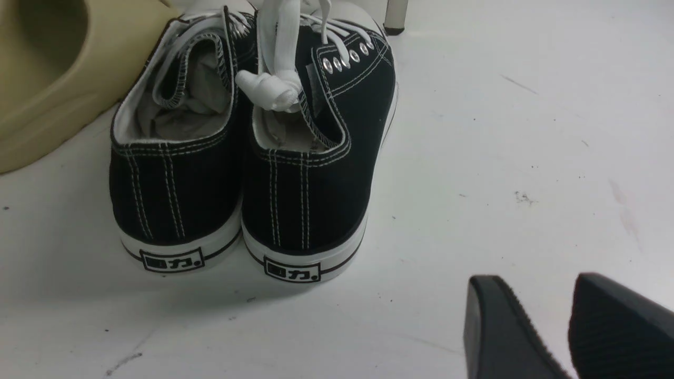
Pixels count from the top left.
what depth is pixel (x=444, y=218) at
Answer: 12.2 inches.
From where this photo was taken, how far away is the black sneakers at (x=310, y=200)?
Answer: 8.8 inches.
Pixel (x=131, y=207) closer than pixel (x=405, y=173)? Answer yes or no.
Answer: Yes.
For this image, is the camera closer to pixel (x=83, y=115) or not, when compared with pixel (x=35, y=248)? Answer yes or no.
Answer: No.
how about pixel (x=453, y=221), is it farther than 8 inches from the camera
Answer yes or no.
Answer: Yes.
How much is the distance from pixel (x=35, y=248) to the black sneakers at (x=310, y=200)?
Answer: 6.8 inches.
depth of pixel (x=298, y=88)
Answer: 10.0 inches.
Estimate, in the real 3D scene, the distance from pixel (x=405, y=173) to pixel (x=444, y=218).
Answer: 1.9 inches.
